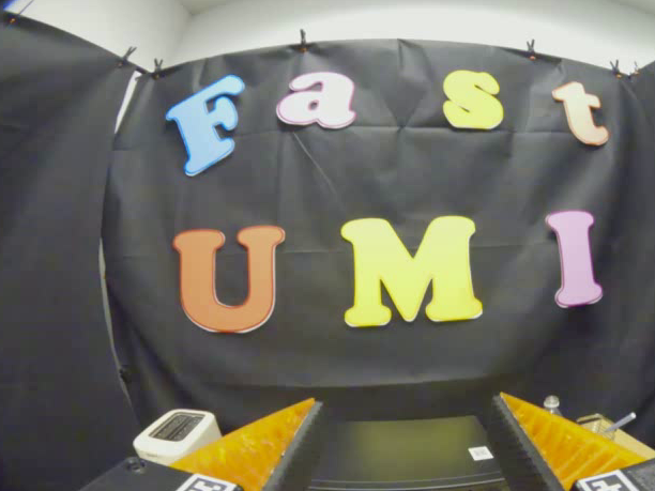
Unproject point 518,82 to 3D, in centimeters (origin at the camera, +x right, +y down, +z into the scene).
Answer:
(59.5, -65.6, 93.5)

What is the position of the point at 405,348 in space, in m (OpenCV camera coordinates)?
(0.177, 0.278, 0.780)

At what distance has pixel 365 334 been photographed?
2.638 feet

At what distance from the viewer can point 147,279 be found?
2.927 feet

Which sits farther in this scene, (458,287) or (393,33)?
(393,33)

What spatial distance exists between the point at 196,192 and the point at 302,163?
12.46 inches

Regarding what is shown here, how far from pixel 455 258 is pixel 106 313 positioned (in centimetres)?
101.0

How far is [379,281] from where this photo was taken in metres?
0.836

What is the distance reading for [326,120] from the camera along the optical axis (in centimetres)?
95.6

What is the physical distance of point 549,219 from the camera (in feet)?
2.623

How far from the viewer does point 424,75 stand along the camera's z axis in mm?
962

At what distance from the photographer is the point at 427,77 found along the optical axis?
959 millimetres

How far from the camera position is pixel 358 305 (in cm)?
82.5

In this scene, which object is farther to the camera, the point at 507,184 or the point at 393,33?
the point at 393,33

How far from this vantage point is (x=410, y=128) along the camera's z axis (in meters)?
0.927

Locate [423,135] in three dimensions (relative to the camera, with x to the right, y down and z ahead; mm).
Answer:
(253, -362, 919)

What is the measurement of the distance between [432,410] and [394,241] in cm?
49.4

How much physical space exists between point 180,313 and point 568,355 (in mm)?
1048

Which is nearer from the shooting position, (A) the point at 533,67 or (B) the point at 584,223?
(B) the point at 584,223

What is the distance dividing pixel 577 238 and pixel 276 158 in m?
0.860

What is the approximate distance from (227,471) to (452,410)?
0.815 meters
